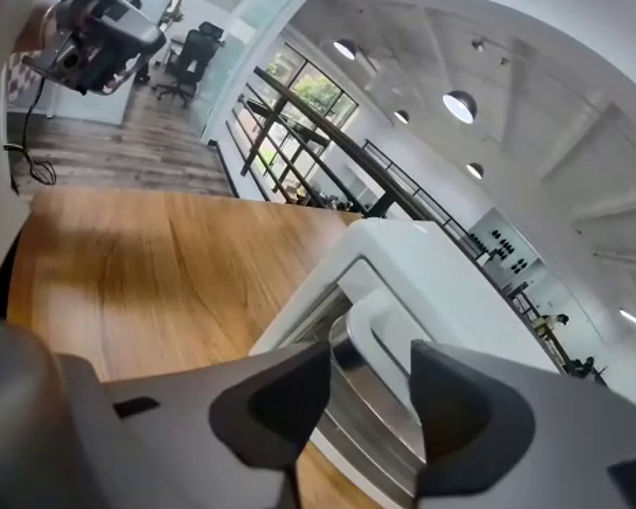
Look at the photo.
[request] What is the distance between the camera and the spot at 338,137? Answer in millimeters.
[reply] 1124 mm from the camera.
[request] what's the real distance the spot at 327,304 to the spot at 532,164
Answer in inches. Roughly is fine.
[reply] They're about 230 in apart.
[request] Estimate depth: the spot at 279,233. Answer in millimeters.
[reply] The depth is 520 mm.
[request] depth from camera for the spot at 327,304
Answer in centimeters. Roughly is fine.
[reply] Maybe 17 cm.
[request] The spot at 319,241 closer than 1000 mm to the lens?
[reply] yes
